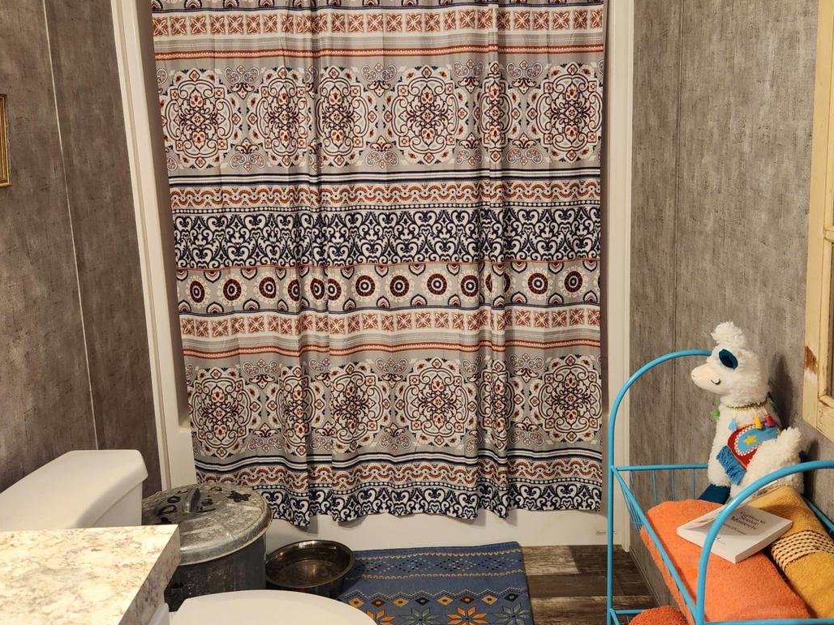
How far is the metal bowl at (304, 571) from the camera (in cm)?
253.8
